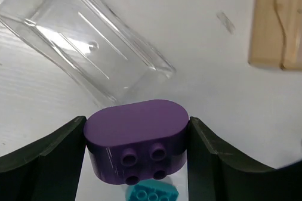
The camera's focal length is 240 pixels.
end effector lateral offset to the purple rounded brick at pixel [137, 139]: Right: 5 millimeters
